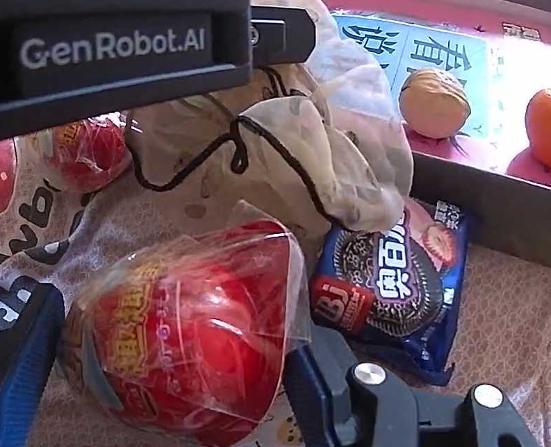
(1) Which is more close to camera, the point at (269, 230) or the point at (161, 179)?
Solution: The point at (269, 230)
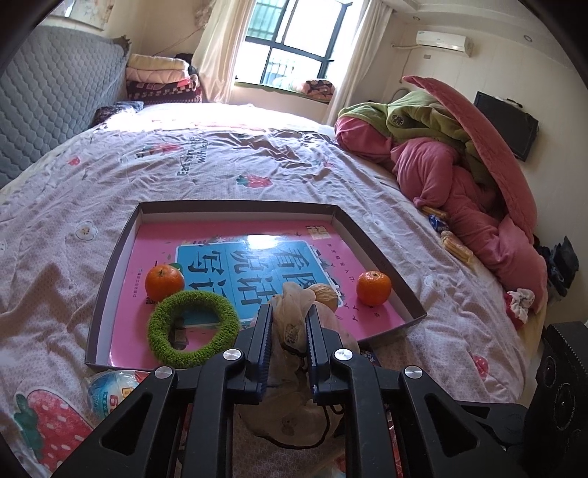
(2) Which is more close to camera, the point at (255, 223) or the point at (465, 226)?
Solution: The point at (255, 223)
